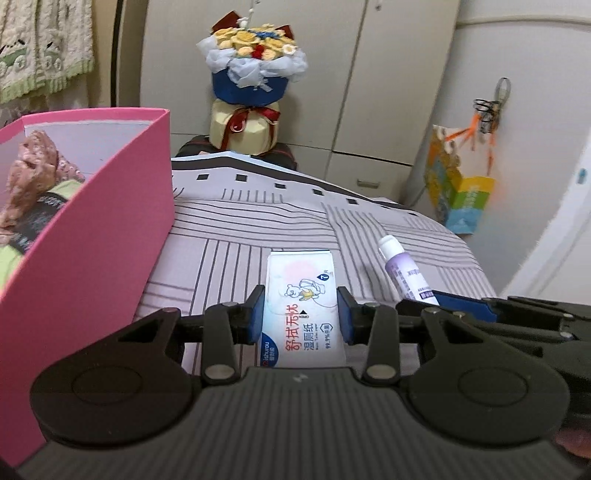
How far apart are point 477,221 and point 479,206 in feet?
0.18

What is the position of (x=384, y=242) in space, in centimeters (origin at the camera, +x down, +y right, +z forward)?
(1.1, 6.4, 19.9)

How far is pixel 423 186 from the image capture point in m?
0.99

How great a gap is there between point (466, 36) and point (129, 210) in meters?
1.14

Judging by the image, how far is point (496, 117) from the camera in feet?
1.84

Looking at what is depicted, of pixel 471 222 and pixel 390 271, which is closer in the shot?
pixel 390 271

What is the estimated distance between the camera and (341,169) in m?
1.03

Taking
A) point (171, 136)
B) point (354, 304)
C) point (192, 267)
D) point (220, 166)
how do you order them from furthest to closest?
point (171, 136) → point (220, 166) → point (192, 267) → point (354, 304)

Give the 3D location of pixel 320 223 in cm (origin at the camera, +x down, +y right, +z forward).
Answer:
(-0.6, 2.6, 31.6)

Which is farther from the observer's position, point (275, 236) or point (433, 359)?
point (275, 236)

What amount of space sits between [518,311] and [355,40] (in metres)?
0.90

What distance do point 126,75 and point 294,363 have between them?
1.22 m

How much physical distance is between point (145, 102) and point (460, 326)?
1030mm

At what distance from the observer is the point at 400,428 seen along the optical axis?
0.04 metres

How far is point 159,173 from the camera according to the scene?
19.8 centimetres

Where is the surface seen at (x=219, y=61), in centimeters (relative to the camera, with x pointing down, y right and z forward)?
(-37.1, -17.4, 51.5)

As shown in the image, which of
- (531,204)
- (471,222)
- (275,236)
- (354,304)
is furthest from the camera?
(471,222)

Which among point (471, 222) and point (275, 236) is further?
point (471, 222)

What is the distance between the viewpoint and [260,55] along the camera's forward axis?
1.758 feet

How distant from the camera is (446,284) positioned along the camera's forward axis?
0.28 metres

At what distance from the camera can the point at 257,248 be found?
0.859 feet

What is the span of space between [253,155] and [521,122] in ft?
2.42

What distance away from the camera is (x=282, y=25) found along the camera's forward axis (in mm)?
693
